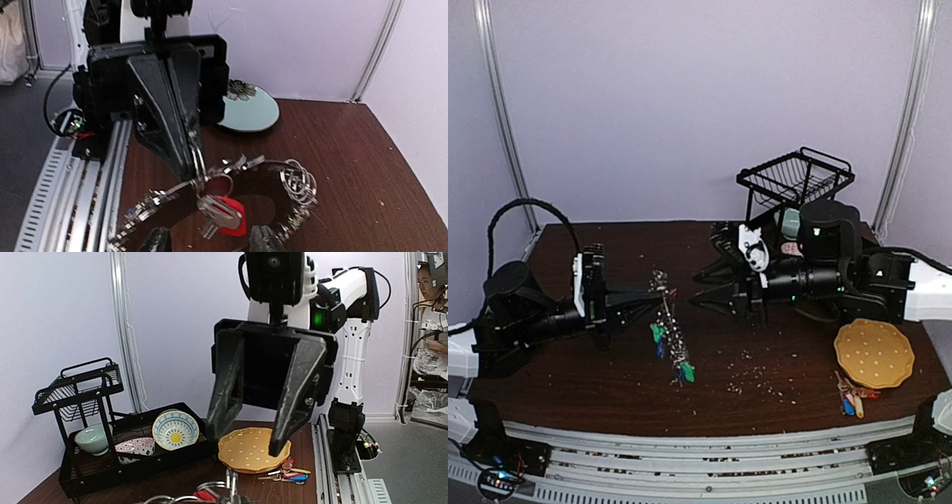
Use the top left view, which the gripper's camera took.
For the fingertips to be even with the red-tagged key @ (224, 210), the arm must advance 1.1 inches.
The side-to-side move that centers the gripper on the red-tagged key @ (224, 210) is 0.3 inches right.
